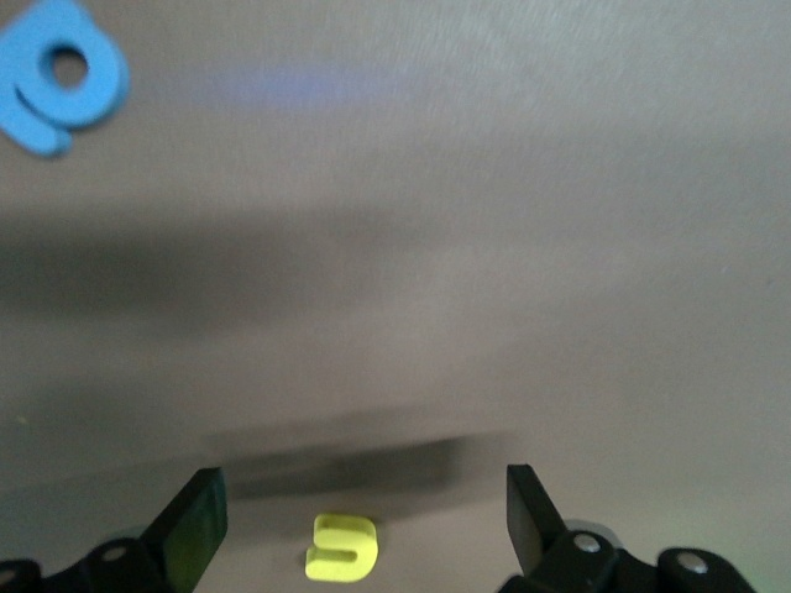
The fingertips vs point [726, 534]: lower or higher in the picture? In the picture, the fingertips appear higher than point [726, 534].
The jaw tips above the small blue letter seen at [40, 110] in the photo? No.
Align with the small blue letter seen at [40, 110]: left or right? Left for the small blue letter seen at [40, 110].
